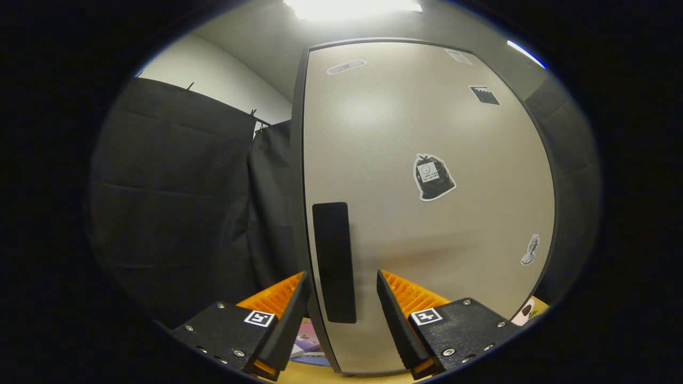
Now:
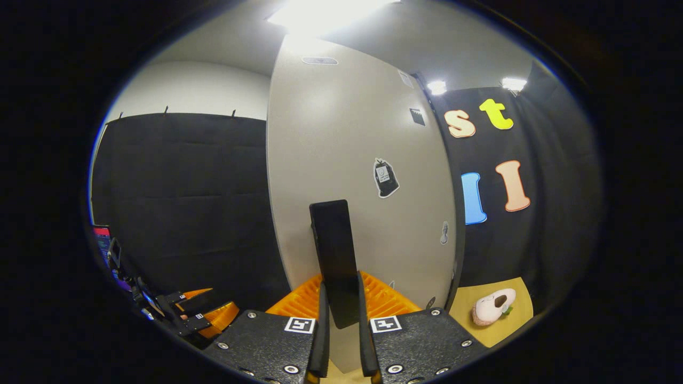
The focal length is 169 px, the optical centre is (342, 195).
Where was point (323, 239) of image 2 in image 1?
moved
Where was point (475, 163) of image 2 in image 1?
hidden
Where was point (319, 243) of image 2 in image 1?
moved
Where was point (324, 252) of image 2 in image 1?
moved
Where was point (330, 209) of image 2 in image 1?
moved
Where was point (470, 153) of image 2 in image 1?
hidden
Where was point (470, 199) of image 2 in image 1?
hidden
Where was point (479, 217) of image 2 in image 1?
hidden
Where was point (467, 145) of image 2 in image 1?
hidden
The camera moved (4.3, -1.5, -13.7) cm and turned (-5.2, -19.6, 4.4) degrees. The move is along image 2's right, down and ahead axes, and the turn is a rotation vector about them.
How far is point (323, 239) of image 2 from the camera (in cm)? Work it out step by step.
Match in image 1: it moved, so can't triangulate
Estimated depth ≈ 12.2 cm
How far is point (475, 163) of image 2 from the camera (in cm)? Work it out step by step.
Match in image 1: hidden, so can't triangulate
Estimated depth ≈ 66.3 cm
